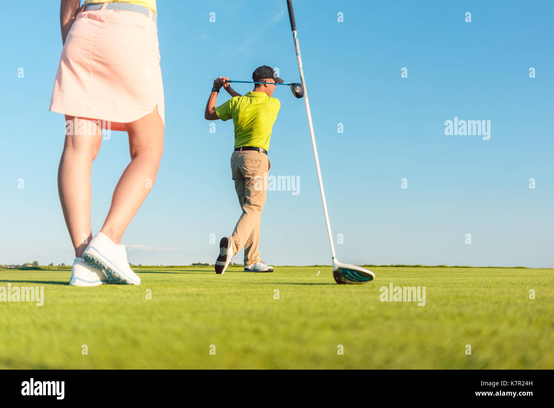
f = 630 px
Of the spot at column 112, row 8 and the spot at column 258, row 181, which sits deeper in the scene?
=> The spot at column 258, row 181.
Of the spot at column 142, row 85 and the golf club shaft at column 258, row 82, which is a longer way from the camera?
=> The golf club shaft at column 258, row 82.
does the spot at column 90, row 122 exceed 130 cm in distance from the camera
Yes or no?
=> Yes.
